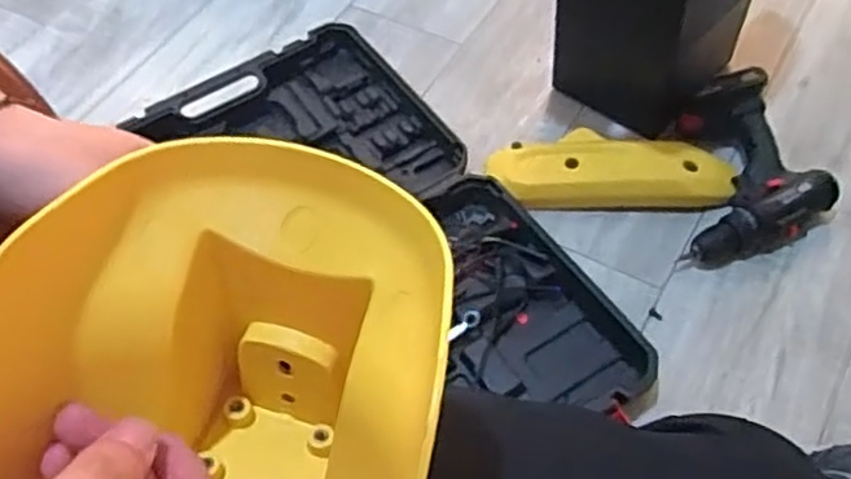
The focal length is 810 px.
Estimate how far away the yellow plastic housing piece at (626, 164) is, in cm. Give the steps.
Edges: (483, 170), (736, 170)
True span ~ 30.9 cm
Span in the image = 736 - 483 = 253 px
Distance from the camera = focal length * true span / span in the image = 810 * 30.9 / 253 = 98.9 cm
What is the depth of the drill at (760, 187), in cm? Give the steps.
Edges: (753, 66), (753, 256)
True span ~ 22.6 cm
Span in the image = 256 - 66 = 190 px
Distance from the camera = focal length * true span / span in the image = 810 * 22.6 / 190 = 96.3 cm
